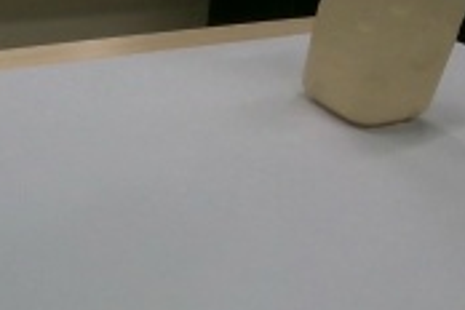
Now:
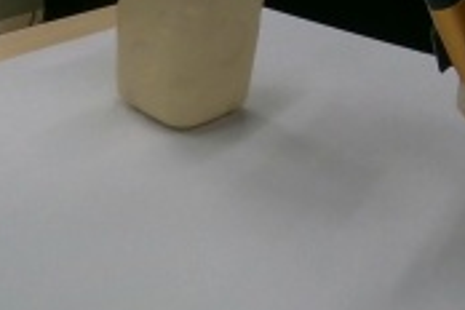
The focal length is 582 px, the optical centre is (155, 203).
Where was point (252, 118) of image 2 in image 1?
[430, 128]
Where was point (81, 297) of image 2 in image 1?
[265, 239]
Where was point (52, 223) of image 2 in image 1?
[239, 178]
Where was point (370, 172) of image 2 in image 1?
out of view
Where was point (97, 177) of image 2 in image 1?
[280, 151]
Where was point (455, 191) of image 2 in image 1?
out of view
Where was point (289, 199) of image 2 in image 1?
out of view
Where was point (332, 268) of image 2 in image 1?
out of view
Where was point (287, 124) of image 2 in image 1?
out of view
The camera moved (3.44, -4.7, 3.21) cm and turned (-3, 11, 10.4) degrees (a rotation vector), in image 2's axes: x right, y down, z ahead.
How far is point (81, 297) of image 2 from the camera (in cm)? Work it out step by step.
Match in image 1: (265, 239)
Lens distortion: small
Corrected for the turn = (265, 239) rotated by (3, -11, -10.4) degrees = (154, 198)
Disparity in y = 198 - 297 = -99 px
Pixels from centre = 198 - 203 = -5 px
Depth = (focal length × move down - pixels from centre × move ahead) / disparity = (582 × (-4.7) - (-5) × 3.21) / (-99) = (-2735.4 - (-16.05)) / (-99) = -2719.35 / (-99) = 27.5 cm
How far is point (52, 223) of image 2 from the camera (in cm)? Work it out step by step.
Match in image 1: (239, 178)
Lens distortion: small
Corrected for the turn = (239, 178) rotated by (3, -11, -10.4) degrees = (119, 143)
Disparity in y = 143 - 223 = -80 px
Pixels from centre = 143 - 203 = -60 px
Depth = (focal length × move down - pixels from centre × move ahead) / disparity = (582 × (-4.7) - (-60) × 3.21) / (-80) = (-2735.4 - (-192.6)) / (-80) = -2542.8 / (-80) = 31.8 cm
